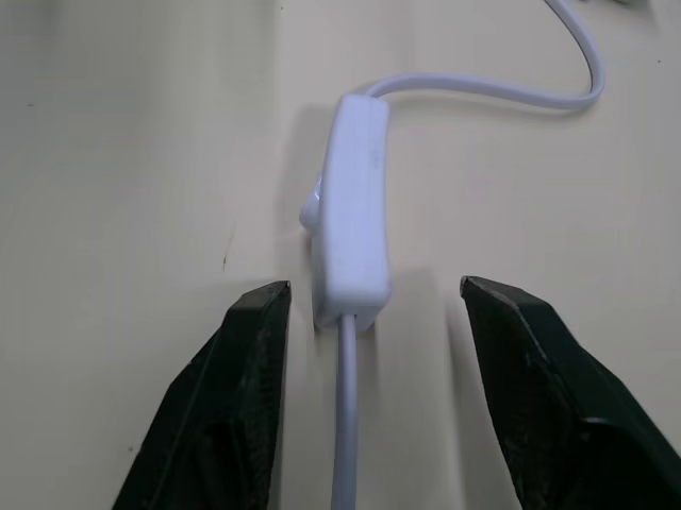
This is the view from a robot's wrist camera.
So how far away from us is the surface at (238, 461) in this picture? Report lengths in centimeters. About 6.5 cm.
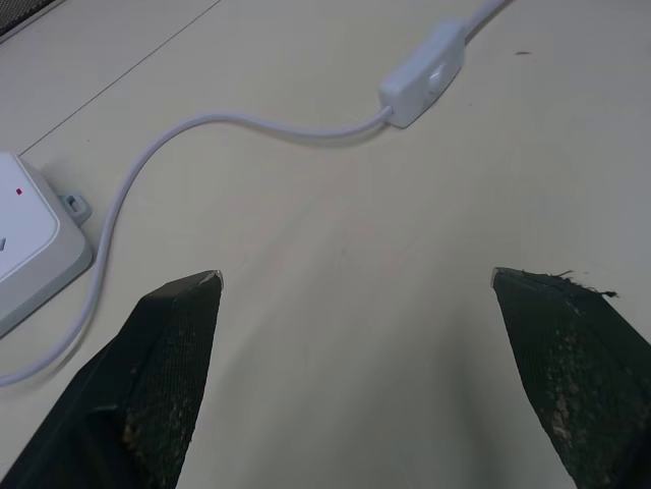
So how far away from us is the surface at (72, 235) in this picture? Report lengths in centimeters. About 19.6 cm.
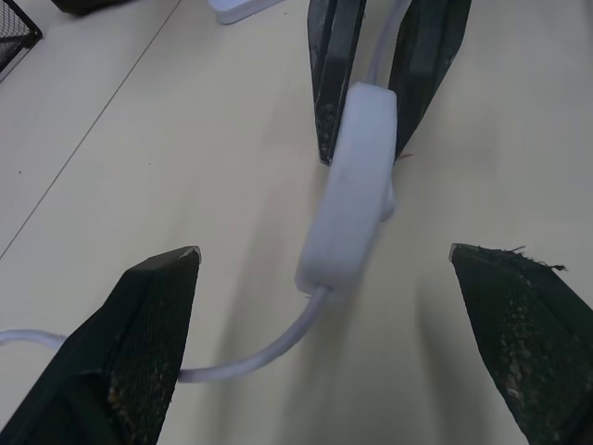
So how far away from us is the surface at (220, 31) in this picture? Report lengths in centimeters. About 30.2 cm.
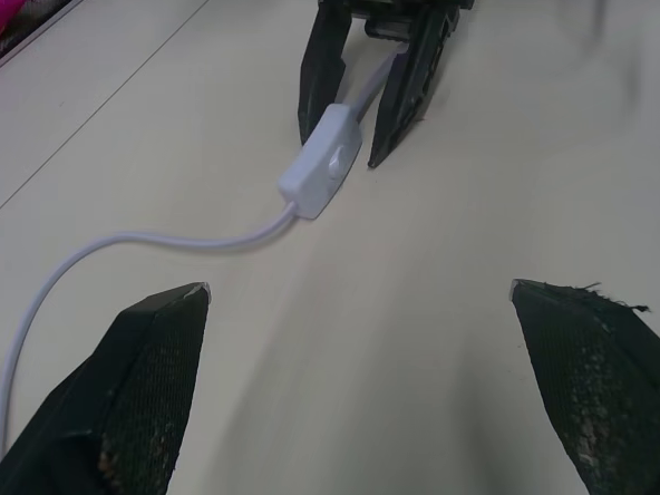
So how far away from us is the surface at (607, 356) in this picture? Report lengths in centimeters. About 6.9 cm.
